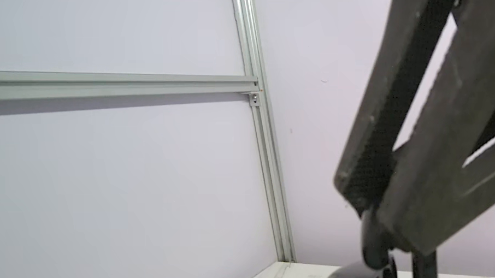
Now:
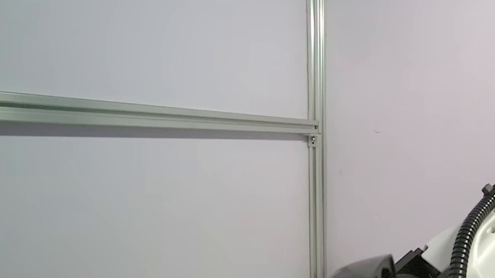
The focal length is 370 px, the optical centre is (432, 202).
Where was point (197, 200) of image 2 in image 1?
[129, 178]
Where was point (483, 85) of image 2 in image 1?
hidden
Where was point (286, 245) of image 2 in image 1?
[243, 215]
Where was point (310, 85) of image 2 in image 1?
[241, 36]
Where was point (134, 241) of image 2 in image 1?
[61, 231]
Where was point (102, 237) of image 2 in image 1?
[19, 232]
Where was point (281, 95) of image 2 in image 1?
[208, 50]
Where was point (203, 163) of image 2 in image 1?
[128, 136]
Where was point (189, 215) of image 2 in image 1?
[123, 195]
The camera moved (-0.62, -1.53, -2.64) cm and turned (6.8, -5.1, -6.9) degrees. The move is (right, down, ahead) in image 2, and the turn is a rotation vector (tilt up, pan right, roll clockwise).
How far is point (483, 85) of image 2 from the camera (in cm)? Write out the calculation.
In image 1: hidden, so can't triangulate
Depth ≈ 76.8 cm
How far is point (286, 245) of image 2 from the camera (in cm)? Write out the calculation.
In image 1: (243, 215)
Lens distortion: small
Without the rotation = (243, 215) rotated by (-6.8, 5.1, 6.9) degrees = (279, 238)
Disparity in x = 279 − 286 = -7 px, too small to triangulate
Depth ≈ 86.4 cm
